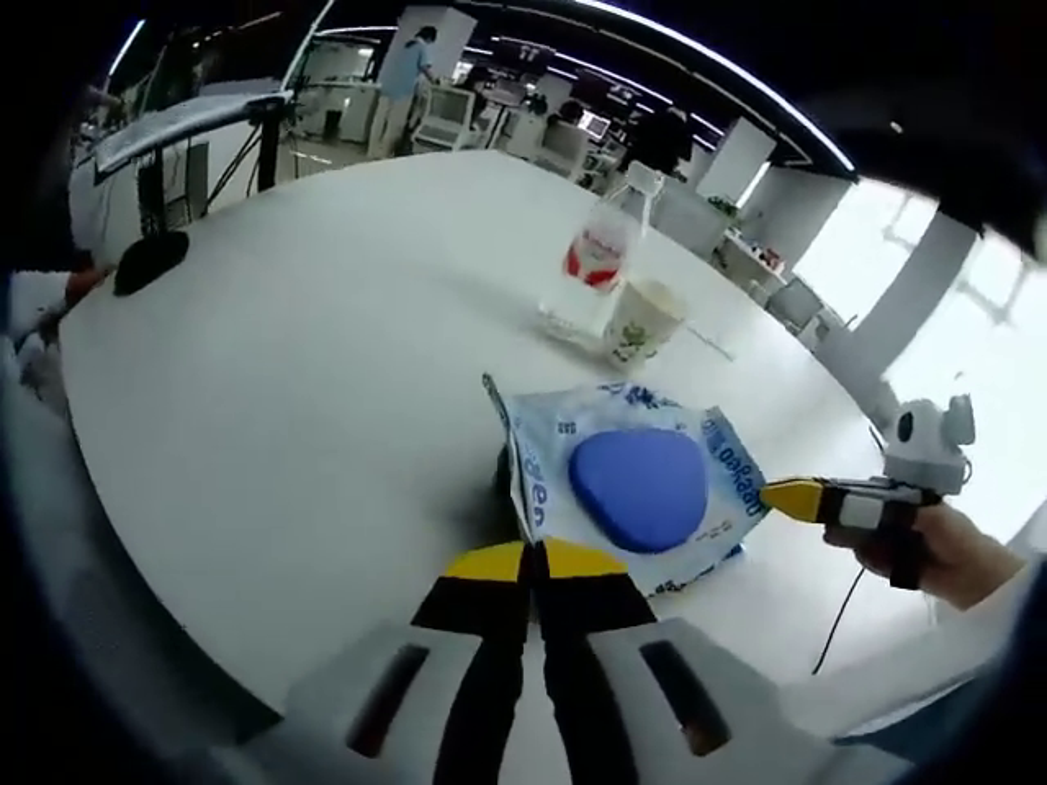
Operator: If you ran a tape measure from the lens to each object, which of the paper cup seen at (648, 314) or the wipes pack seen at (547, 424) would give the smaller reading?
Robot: The wipes pack
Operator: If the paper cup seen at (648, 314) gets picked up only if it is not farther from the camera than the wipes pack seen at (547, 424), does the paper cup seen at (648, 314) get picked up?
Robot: No
